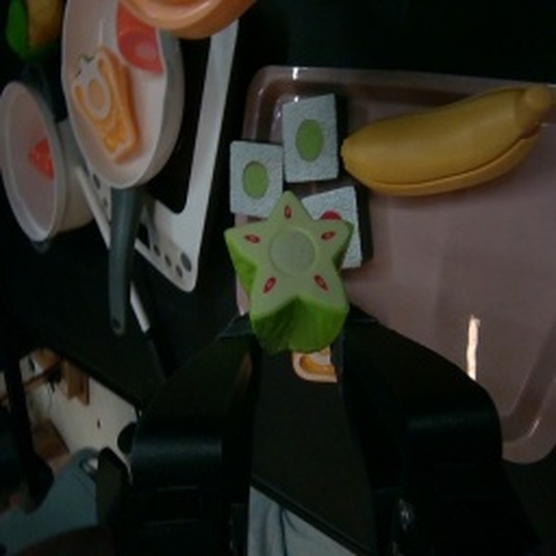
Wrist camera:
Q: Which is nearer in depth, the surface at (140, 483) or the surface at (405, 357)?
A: The surface at (140, 483)
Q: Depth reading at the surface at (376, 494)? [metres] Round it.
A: Approx. 0.10m
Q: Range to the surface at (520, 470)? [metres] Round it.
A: Approx. 0.22m
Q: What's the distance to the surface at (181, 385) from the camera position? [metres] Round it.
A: Approx. 0.09m
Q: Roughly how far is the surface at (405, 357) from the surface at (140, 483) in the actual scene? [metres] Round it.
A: Approx. 0.07m
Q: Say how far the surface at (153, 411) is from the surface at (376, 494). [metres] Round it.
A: Approx. 0.07m
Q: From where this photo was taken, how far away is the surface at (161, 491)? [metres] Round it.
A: Approx. 0.07m
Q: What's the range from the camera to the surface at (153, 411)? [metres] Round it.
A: Approx. 0.08m
